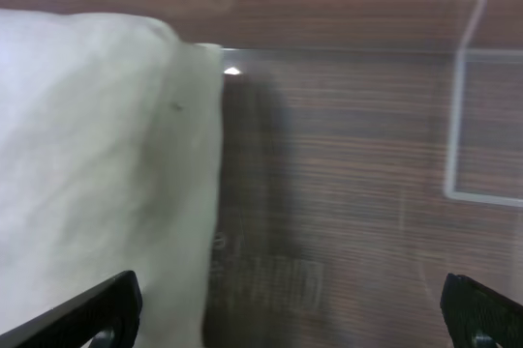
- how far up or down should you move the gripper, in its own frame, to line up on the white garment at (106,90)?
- 5.2 cm up
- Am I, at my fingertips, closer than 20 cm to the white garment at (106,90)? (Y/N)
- Y
